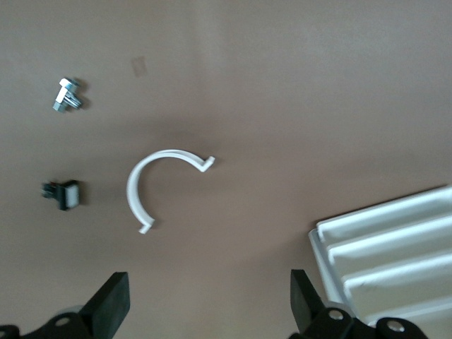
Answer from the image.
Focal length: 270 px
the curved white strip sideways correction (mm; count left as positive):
+161
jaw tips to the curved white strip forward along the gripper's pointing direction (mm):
341
